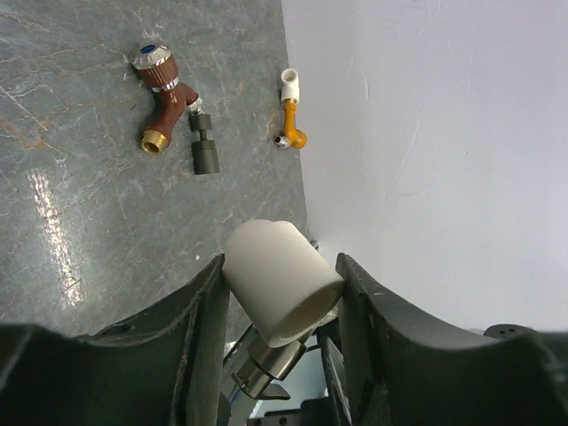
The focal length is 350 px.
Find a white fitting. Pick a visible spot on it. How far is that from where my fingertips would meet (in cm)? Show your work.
Where the fingertips would meet: at (285, 257), depth: about 14.9 cm
White fitting: at (290, 80), depth: about 71.1 cm
Forward = object depth - fingertip depth = 71.1 - 14.9 = 56.2 cm
Right of the fingertips: about 0.5 cm
Down from the fingertips: about -29.3 cm
Total distance = sqrt(forward^2 + right^2 + down^2) = sqrt(56.2^2 + 0.5^2 + (-29.3)^2) = 63.4 cm
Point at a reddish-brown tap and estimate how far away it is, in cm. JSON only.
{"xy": [154, 64], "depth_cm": 32.1}
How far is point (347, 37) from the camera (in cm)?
76.5
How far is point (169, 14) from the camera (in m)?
0.390
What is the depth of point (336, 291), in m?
0.117
